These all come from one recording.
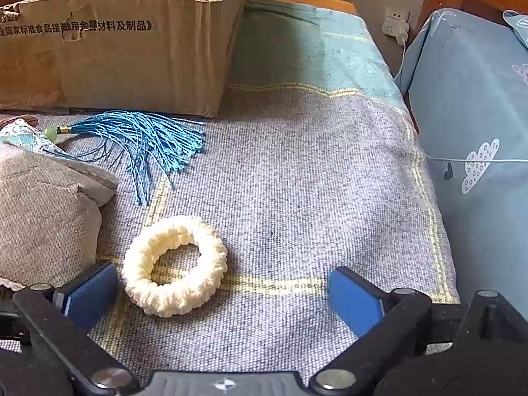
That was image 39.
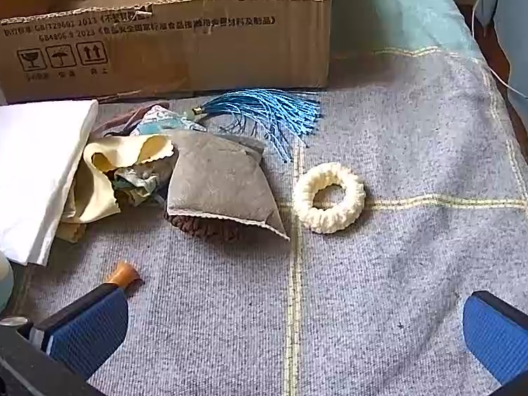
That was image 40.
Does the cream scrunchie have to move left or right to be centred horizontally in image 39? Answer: right
